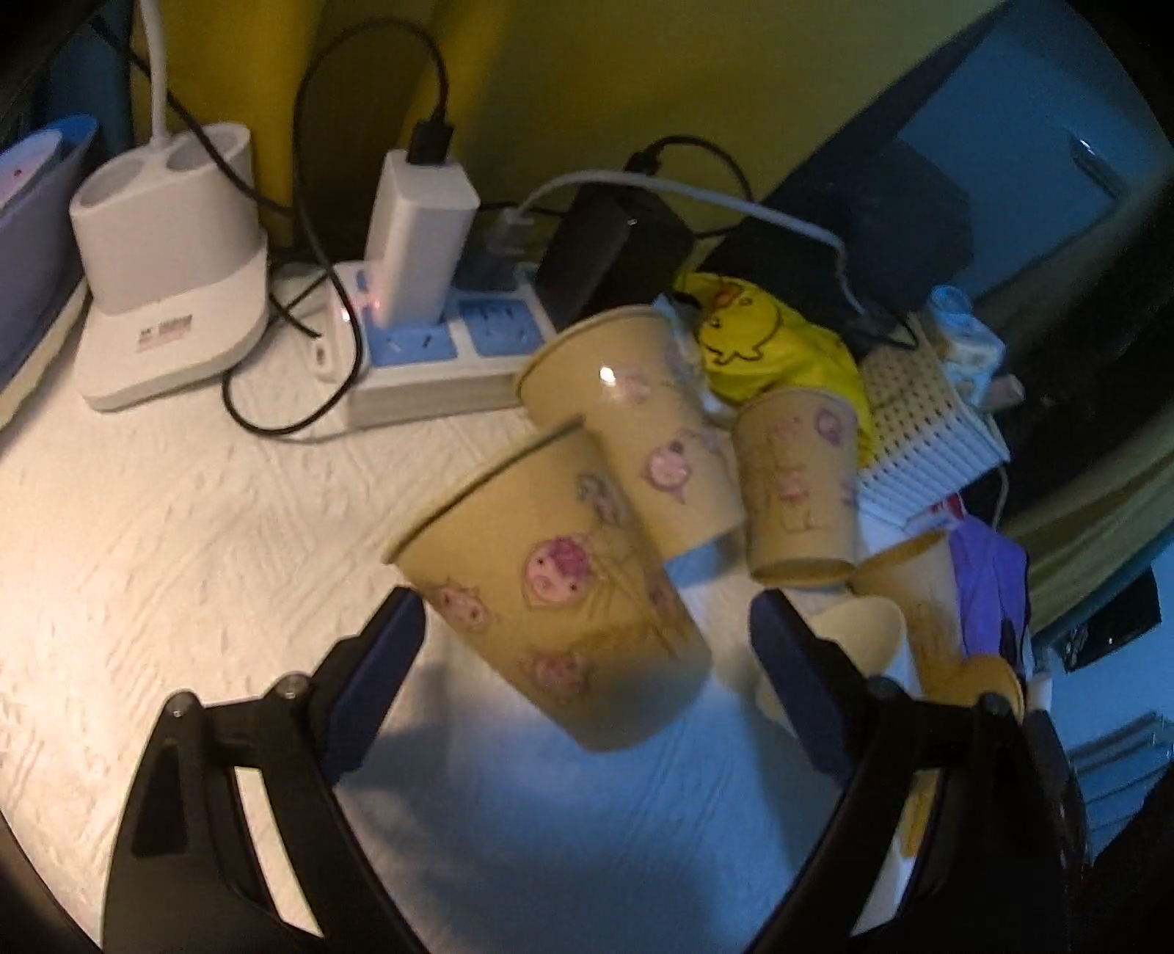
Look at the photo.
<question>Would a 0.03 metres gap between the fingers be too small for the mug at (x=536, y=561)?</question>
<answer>yes</answer>
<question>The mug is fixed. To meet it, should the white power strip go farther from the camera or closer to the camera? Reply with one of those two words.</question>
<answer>closer</answer>
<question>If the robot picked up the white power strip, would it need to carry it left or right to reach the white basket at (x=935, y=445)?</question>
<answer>right</answer>
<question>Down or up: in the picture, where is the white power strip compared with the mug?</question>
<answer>up</answer>
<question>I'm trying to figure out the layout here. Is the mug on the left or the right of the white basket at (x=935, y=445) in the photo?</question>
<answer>left</answer>
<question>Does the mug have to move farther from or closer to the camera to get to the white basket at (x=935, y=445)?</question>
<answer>farther</answer>
